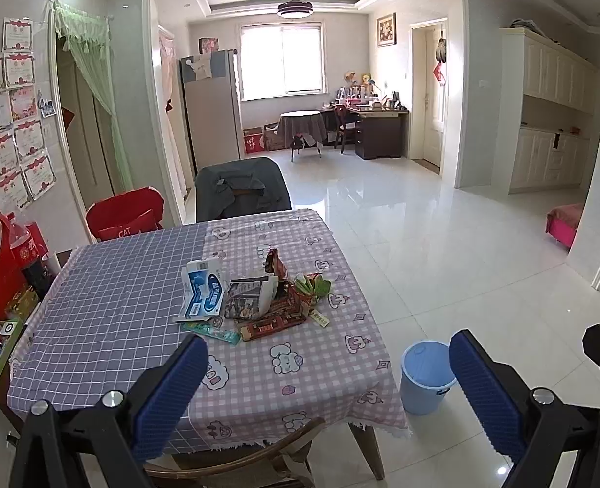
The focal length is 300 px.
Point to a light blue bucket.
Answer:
(426, 377)

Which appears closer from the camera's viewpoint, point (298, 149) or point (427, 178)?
point (427, 178)

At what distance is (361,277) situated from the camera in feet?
6.421

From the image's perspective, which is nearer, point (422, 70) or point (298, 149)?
point (422, 70)

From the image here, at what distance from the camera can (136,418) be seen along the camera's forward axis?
0.072m

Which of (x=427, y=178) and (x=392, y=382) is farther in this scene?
(x=427, y=178)

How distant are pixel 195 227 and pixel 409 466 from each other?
127.0 cm

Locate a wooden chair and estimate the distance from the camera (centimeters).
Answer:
(248, 472), 54.8 centimeters

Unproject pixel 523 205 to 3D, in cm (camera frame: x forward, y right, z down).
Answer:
(275.5, 254.0, -46.8)

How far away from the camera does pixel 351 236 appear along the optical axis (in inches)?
95.90

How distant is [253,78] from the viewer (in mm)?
4766

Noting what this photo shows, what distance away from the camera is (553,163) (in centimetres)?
293.1

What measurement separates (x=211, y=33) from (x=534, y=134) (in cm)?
519.8

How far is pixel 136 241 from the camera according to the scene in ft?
3.588

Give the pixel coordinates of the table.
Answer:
(131, 300)

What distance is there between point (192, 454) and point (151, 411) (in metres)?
0.639

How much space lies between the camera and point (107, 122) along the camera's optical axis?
6.951 feet

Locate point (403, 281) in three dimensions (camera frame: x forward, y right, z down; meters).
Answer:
(1.883, 0.676, 0.244)

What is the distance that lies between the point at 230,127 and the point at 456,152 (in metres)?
3.012

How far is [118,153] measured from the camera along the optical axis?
2.273 meters
